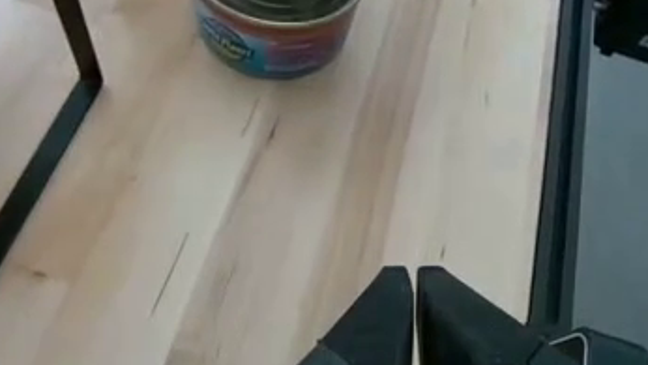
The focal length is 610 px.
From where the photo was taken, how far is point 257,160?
276mm

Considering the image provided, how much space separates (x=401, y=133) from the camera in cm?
29.2

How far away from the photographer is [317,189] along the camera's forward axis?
0.272 meters

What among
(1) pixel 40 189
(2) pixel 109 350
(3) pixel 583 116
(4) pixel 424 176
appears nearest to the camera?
(2) pixel 109 350

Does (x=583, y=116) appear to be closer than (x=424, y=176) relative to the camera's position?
No

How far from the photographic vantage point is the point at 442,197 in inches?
10.99

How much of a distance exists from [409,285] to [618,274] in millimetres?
1253

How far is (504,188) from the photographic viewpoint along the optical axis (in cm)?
28.6

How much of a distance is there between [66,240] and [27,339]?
1.58 inches

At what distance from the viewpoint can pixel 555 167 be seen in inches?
11.60

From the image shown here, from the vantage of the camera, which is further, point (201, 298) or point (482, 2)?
point (482, 2)

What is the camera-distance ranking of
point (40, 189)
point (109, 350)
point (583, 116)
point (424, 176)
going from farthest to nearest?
point (583, 116), point (424, 176), point (40, 189), point (109, 350)

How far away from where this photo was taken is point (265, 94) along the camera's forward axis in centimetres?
29.2

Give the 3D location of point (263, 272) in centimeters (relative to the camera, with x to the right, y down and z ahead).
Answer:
(-2.5, 3.7, 25.2)

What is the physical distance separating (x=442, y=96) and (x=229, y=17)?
4.43 inches

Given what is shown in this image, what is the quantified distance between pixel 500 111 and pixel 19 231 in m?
0.227

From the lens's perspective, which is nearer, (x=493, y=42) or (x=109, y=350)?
(x=109, y=350)

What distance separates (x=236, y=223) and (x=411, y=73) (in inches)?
4.75

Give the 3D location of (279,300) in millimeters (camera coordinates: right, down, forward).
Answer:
(-17, 48, 248)

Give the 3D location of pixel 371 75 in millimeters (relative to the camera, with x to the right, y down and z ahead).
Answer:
(25, -54, 306)

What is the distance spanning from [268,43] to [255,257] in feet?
0.314

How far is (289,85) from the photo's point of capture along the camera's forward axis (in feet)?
0.973

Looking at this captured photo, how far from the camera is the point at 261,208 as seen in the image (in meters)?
0.265
